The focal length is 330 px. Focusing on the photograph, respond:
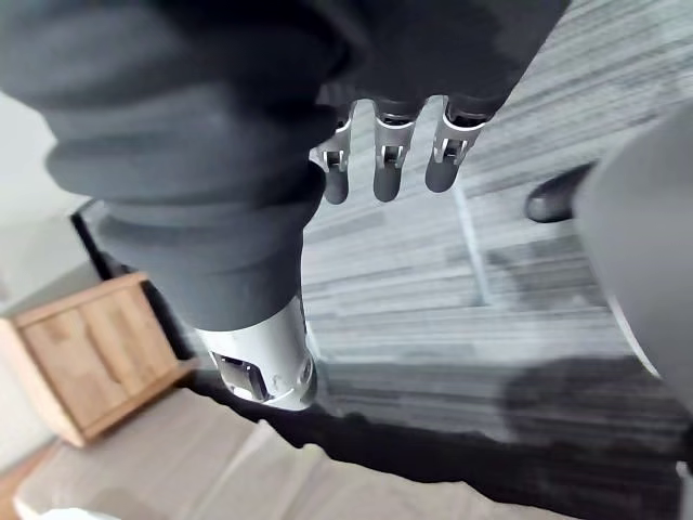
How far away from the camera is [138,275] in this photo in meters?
1.167

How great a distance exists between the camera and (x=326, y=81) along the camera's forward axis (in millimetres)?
63

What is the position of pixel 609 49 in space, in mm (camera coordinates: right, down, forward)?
(357, -294, 423)

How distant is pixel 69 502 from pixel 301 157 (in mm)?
1186

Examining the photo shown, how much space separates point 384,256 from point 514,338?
28.7 centimetres

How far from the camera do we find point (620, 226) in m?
0.158

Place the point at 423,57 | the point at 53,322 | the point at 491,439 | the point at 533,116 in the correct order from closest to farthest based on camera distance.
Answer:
the point at 423,57, the point at 533,116, the point at 491,439, the point at 53,322

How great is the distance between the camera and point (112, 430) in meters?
1.062

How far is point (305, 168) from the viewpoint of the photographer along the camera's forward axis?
0.232 feet

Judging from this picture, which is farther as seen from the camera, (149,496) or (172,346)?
(172,346)

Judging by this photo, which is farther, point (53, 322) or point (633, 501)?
point (53, 322)

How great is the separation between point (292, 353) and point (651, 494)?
800 mm

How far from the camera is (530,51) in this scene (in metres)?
0.098

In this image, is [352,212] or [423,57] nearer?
[423,57]

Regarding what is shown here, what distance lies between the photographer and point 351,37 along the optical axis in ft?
0.201

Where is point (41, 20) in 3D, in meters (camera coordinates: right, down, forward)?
(-0.036, -0.031, 0.039)

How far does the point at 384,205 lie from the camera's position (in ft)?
2.104

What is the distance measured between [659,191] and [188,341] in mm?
1240

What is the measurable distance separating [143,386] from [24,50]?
1.369 metres

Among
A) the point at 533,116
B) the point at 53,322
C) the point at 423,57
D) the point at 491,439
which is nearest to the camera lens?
the point at 423,57

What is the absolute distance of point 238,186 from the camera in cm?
5.7

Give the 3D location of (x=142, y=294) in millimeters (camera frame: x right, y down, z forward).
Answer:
(-707, 78, 1184)

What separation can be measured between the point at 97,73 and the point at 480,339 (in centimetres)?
69.0
